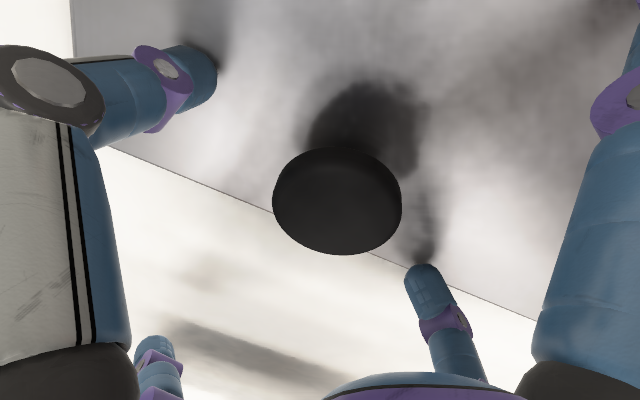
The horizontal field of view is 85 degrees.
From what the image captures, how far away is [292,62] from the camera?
139mm

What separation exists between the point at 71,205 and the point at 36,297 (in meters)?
0.02

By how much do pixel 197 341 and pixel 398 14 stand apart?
347 millimetres

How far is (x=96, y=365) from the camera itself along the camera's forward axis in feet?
0.17

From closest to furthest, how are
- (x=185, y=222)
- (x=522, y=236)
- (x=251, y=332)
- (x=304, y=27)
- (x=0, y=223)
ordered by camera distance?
(x=0, y=223)
(x=304, y=27)
(x=522, y=236)
(x=185, y=222)
(x=251, y=332)

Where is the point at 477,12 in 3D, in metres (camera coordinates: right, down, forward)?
(0.053, -0.063, 0.118)

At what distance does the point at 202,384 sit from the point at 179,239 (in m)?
0.29

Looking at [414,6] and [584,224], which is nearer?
[584,224]

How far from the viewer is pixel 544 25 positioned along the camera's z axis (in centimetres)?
11.8

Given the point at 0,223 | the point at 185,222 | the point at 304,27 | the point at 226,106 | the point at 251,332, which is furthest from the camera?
the point at 251,332

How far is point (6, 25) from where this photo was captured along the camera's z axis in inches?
6.08

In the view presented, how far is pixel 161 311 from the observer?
32.1cm

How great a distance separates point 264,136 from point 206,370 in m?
0.35

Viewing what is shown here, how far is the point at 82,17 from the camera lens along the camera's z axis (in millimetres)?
139

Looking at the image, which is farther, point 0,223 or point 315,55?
point 315,55

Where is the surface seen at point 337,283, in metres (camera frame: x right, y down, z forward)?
(0.013, 0.060, 0.250)

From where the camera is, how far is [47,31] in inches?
6.04

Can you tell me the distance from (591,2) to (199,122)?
155mm

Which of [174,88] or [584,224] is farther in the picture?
[174,88]

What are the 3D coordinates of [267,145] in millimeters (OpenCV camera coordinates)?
(-25, -26, 168)

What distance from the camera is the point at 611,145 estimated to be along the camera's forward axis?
0.07 meters

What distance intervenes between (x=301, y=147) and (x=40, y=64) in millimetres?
105

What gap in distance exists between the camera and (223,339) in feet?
1.12
